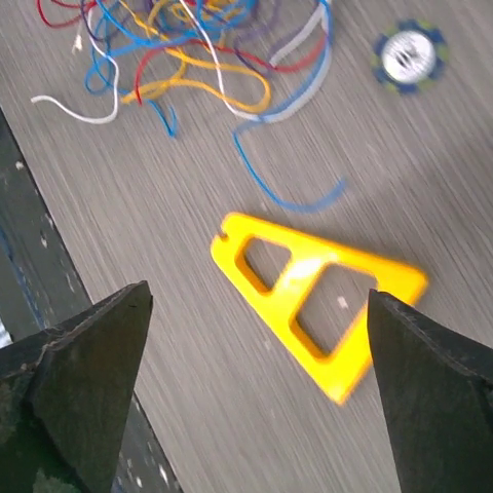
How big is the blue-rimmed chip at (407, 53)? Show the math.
True span: about 3.9 cm
Endpoints: (391, 29), (429, 85)
Apparent span = sqrt((429 - 391)^2 + (85 - 29)^2) = 68 px
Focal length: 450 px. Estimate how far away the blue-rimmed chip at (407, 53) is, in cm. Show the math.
Depth = focal length * true span / apparent span = 450 * 3.9 / 68 = 25.8 cm
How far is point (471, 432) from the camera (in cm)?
7.6
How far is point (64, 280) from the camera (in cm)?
37.3
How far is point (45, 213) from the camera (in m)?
0.372
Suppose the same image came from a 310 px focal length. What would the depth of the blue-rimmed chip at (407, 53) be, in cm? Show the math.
Depth = focal length * true span / apparent span = 310 * 3.9 / 68 = 17.8 cm
